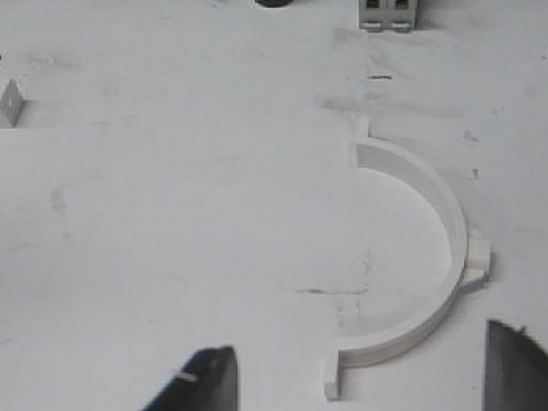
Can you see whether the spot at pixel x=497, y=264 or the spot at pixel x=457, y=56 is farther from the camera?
spot at pixel x=457, y=56
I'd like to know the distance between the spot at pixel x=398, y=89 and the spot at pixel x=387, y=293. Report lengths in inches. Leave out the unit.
5
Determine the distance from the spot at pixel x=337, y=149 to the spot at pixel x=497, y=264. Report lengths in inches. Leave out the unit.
4
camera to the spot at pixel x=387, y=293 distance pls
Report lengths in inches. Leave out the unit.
15
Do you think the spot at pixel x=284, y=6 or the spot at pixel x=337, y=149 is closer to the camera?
spot at pixel x=337, y=149
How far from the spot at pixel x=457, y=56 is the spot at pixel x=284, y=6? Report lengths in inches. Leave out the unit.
5
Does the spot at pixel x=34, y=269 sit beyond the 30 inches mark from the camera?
No
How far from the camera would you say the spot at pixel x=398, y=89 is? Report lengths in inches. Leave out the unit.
17
